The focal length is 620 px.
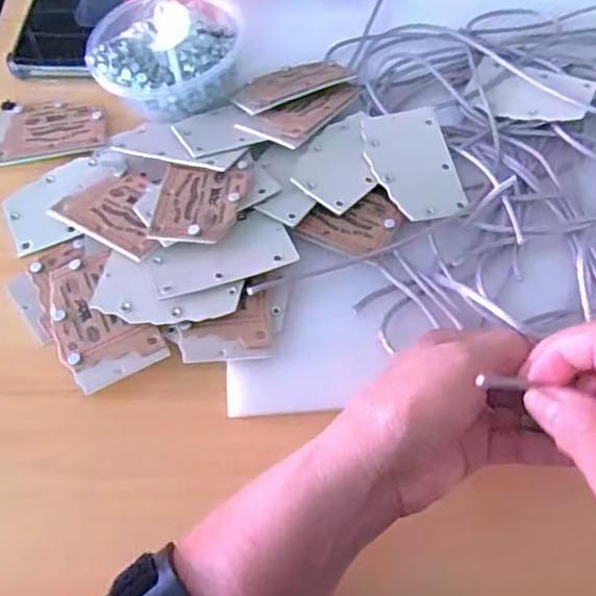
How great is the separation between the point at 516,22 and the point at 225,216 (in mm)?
299

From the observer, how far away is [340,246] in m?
0.386

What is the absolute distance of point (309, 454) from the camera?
26.6 centimetres

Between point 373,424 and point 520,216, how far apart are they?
0.205m

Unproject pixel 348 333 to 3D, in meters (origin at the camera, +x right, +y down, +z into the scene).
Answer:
(0.030, 0.021, 0.362)

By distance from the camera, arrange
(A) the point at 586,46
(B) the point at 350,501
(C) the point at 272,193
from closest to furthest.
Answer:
(B) the point at 350,501, (C) the point at 272,193, (A) the point at 586,46

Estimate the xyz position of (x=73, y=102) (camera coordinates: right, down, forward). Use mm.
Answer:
(-169, -147, 469)

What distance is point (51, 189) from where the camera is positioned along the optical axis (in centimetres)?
41.7

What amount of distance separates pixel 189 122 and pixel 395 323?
199 millimetres

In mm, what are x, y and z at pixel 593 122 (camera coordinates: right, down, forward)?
(207, -123, 430)

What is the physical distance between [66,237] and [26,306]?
5.2 cm

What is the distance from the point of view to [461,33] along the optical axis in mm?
473

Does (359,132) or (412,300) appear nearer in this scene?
(412,300)

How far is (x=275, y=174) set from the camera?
0.402m

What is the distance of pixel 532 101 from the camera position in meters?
0.436

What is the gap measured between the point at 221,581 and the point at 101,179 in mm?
274

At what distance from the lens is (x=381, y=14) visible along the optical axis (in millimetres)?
502

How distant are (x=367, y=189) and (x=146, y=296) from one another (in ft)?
0.503

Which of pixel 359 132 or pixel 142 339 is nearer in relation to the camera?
pixel 142 339

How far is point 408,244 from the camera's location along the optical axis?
1.271ft

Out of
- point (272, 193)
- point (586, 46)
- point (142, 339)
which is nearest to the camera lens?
point (142, 339)

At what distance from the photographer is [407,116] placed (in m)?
0.423

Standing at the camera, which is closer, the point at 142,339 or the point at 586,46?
the point at 142,339
